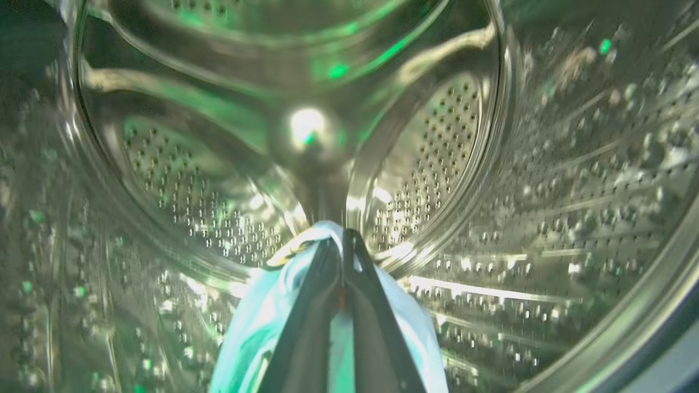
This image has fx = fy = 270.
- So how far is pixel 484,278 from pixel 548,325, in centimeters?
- 8.3 cm.
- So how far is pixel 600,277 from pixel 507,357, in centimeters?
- 11.2 cm.
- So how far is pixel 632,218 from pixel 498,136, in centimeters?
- 15.6 cm.
